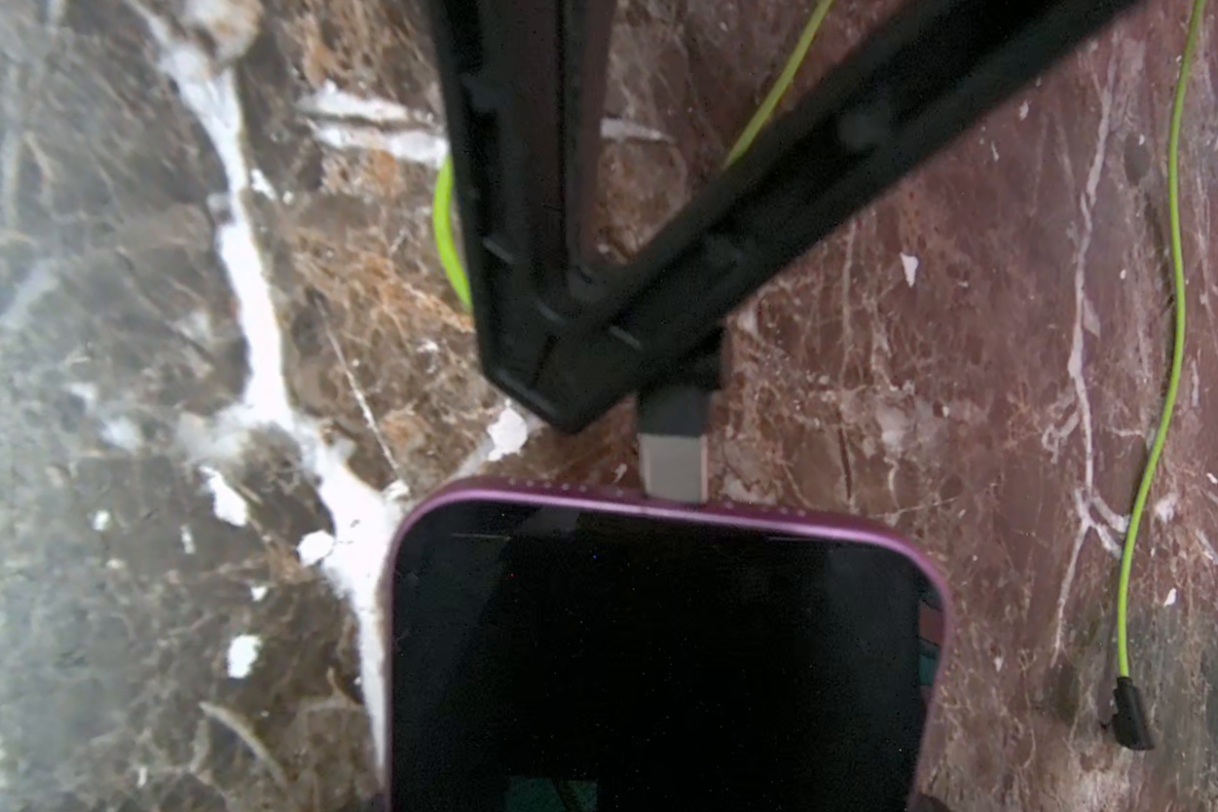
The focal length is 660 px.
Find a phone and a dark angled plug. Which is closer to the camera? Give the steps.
Phone: at (667, 672), depth ≈ 8.5 cm
Dark angled plug: at (1127, 704), depth ≈ 20.4 cm
Depths: 8.5 < 20.4
Closer to the camera: phone
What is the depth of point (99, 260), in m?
0.101
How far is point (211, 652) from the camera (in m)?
0.107
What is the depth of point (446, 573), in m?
0.084
